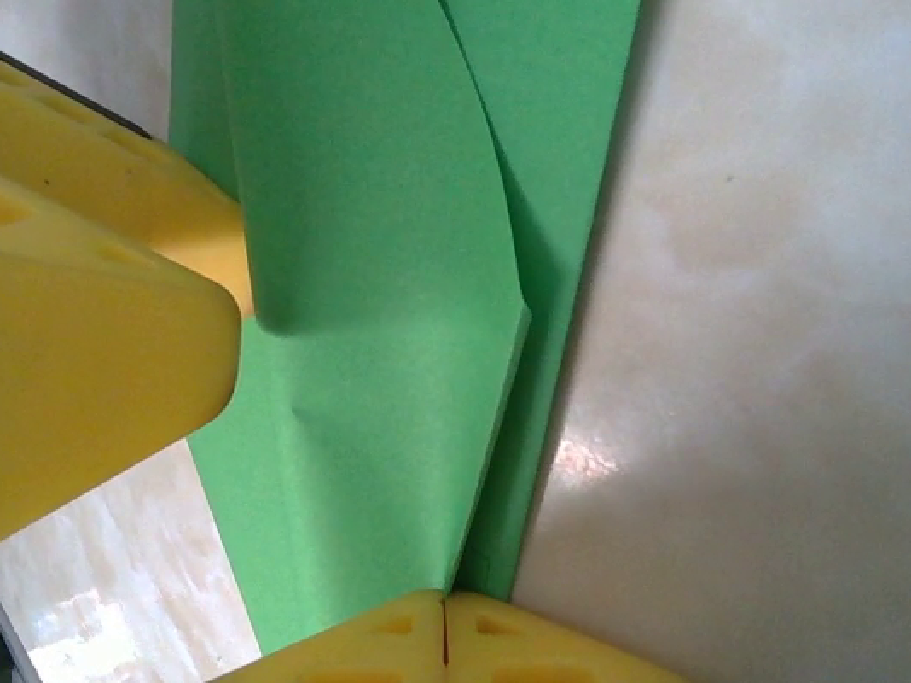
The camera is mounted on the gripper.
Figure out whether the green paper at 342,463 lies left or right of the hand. Left, I think.
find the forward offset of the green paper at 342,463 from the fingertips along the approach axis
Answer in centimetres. Estimated 1.4 centimetres.
